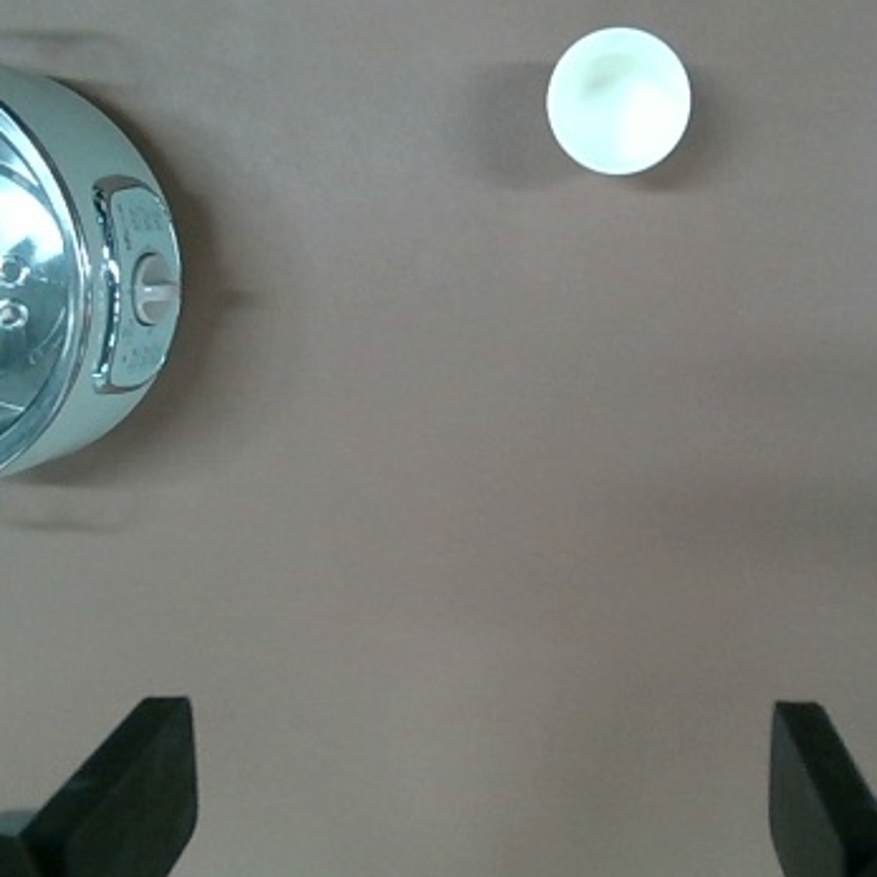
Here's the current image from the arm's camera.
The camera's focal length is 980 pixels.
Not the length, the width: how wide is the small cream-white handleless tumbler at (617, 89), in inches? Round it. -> roughly 3 inches
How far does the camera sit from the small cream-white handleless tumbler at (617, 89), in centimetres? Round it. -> The camera is 55 centimetres from the small cream-white handleless tumbler at (617, 89).
